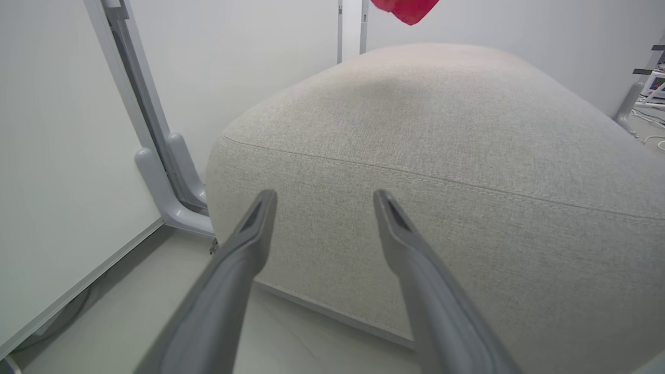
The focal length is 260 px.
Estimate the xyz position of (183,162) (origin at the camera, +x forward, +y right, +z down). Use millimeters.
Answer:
(592, -355, -36)

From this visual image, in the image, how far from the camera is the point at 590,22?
2.988ft

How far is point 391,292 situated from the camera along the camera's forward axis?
281 millimetres

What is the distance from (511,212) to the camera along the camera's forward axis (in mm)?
210

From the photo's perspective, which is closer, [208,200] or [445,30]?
[208,200]

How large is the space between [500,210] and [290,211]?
0.20 meters

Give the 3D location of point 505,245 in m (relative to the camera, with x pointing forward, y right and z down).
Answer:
(0.212, 0.147, 0.058)

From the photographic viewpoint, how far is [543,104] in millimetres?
302

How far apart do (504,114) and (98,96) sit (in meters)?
0.61

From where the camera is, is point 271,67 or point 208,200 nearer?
point 208,200

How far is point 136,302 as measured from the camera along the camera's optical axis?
1.568 ft

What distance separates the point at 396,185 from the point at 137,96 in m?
0.53

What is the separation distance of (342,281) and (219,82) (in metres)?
0.60

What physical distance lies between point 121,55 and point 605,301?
72.4 centimetres

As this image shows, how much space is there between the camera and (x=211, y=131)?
669 millimetres

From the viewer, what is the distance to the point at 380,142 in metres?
0.26

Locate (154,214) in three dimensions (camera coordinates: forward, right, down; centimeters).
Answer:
(55.3, -39.9, 8.1)

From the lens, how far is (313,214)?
0.28m

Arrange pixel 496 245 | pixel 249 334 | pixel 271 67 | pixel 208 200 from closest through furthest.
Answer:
pixel 496 245, pixel 208 200, pixel 249 334, pixel 271 67

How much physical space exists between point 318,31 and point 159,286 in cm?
111.5

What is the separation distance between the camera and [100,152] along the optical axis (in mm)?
430

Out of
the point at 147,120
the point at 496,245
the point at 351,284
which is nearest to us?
the point at 496,245

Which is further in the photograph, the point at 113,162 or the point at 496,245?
the point at 113,162
